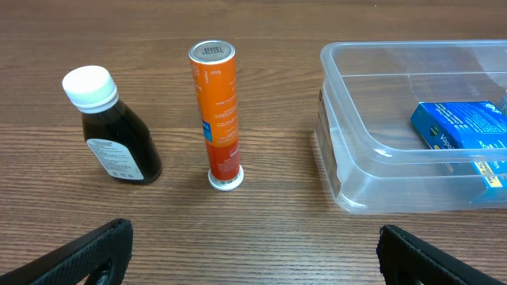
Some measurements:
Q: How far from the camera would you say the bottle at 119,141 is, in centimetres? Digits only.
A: 20.0
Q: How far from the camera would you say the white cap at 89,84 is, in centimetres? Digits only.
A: 16.9
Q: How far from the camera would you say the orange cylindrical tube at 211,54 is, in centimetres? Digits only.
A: 14.9
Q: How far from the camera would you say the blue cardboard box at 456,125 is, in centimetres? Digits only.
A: 25.2
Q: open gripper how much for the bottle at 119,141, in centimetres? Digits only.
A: 4.5
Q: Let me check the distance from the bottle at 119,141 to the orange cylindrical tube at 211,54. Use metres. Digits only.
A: 0.108
